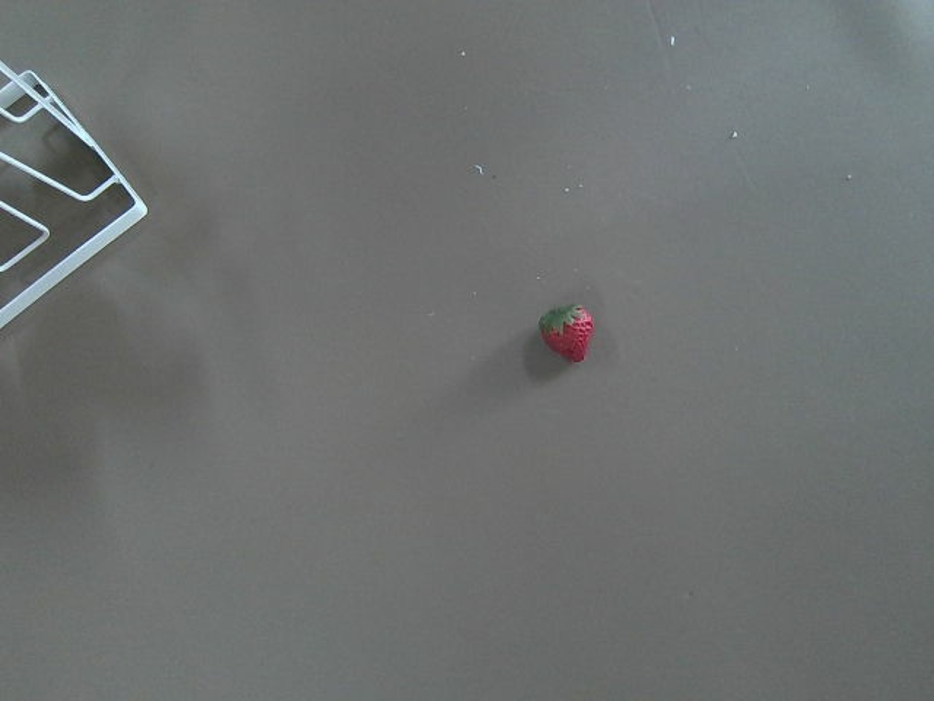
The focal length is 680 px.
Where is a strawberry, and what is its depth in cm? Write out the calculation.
Position in the image: (565, 327)
Edge pixels: (566, 307), (566, 358)
Apparent size = 358 - 307 = 51 px
Physical size: about 3.2 cm
Distance = focal length * physical size / apparent size = 680 * 3.2 / 51 = 42.7 cm
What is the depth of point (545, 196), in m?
0.46
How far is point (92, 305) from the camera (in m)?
0.45
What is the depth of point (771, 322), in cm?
44.0
